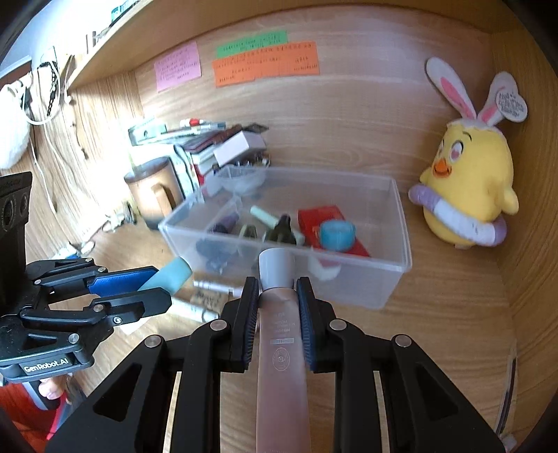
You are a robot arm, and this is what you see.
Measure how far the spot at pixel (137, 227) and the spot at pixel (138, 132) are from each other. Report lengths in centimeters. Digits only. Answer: 22.6
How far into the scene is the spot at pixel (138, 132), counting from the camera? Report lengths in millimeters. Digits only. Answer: 391
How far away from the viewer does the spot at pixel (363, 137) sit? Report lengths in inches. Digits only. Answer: 12.8
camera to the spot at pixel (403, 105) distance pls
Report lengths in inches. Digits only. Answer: 10.2
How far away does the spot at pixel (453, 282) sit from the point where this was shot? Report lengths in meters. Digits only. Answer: 0.194
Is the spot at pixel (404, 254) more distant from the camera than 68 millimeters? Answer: Yes
